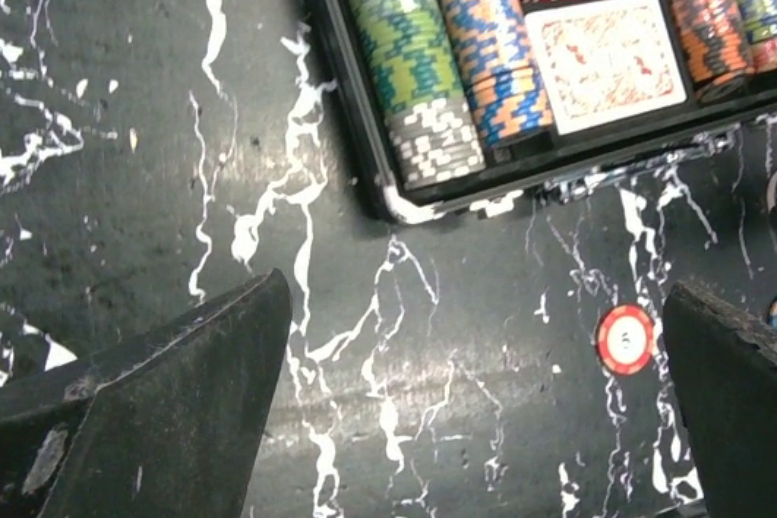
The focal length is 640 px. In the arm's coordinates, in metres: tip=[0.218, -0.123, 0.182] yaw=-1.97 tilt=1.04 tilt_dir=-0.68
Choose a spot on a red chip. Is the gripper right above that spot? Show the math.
Red chip: at (624, 332)
Where the gripper would land: (323, 287)
Gap right in the image ≈ 0.174 m
Gap up in the image ≈ -0.026 m
Image right, in the arm's axes = (cos(yaw), sin(yaw)) = (cos(-1.97), sin(-1.97)) = (-0.389, -0.921)
Image up, in the arm's axes = (-sin(yaw), cos(yaw)) = (0.921, -0.389)
Move = gap right × image right + gap up × image up = 0.174 × (-0.389, -0.921) + (-0.026) × (0.921, -0.389) = (-0.092, -0.150) m
Target = tip + move = (0.218, -0.123) + (-0.092, -0.150) = (0.126, -0.273) m
Distance to move = √((-0.092)² + (-0.150)²) = 0.176 m
Lined up (within 0.02 m)? 0.176 ≥ 0.02, so no
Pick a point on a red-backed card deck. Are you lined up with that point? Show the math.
Red-backed card deck: at (603, 47)
Where the gripper would land: (323, 287)
Gap right in the image ≈ 0.140 m
Gap up in the image ≈ 0.131 m
Image right, in the arm's axes = (cos(yaw), sin(yaw)) = (cos(-1.97), sin(-1.97)) = (-0.389, -0.921)
Image up, in the arm's axes = (-sin(yaw), cos(yaw)) = (0.921, -0.389)
Move = gap right × image right + gap up × image up = 0.140 × (-0.389, -0.921) + 0.131 × (0.921, -0.389) = (0.066, -0.180) m
Target = tip + move = (0.218, -0.123) + (0.066, -0.180) = (0.284, -0.303) m
Distance to move = √(0.066² + (-0.180)²) = 0.192 m
Lined up (within 0.02 m)? 0.192 ≥ 0.02, so no
